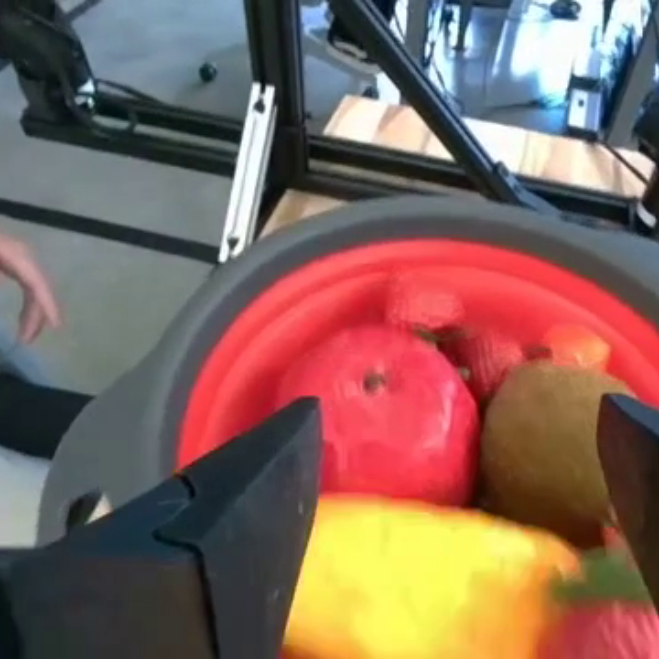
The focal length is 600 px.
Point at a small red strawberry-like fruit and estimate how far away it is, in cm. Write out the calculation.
Position in the image: (423, 304)
Edge pixels: (386, 298), (464, 310)
Span in pixels = sqrt((464 - 386)^2 + (310 - 298)^2) = 79 px
Physical span: about 3.2 cm
Distance = focal length * physical span / span in pixels = 600 * 3.2 / 79 = 24.3 cm
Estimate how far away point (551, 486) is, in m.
0.186
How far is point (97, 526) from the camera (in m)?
0.062
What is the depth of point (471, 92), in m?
2.286
